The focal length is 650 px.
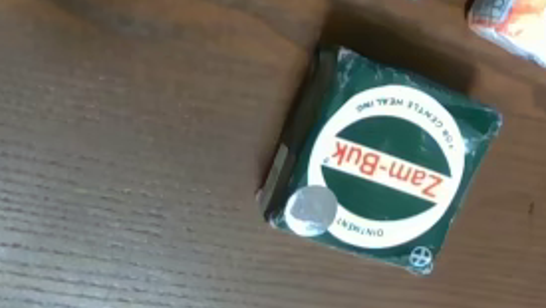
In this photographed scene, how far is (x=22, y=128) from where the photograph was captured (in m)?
0.20

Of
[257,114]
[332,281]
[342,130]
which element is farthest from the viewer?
[332,281]

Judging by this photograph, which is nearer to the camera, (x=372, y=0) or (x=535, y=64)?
(x=372, y=0)

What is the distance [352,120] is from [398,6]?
0.05m

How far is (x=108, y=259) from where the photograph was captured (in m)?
0.22

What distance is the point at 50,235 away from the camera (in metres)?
0.21

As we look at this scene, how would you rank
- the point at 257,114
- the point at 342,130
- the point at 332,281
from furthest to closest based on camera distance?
1. the point at 332,281
2. the point at 257,114
3. the point at 342,130

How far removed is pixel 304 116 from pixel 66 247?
92 millimetres

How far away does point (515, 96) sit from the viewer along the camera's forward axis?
0.25 m

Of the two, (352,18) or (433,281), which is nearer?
(352,18)

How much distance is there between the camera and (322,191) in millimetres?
205

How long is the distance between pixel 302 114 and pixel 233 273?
0.07 metres

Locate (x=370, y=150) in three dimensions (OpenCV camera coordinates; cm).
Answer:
(3.1, -0.1, 20.6)

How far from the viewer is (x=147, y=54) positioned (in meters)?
0.21

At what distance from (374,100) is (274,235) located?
64 millimetres

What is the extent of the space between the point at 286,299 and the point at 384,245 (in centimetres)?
4.7

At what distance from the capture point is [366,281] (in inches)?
9.79

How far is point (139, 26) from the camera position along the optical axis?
207mm

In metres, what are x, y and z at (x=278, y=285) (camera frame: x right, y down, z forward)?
(0.002, 0.049, 0.240)

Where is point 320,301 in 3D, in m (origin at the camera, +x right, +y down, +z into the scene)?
(0.018, 0.056, 0.246)

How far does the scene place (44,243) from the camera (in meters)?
0.21

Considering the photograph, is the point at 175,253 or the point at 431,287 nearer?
the point at 175,253

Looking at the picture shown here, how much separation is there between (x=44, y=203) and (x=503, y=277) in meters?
0.18
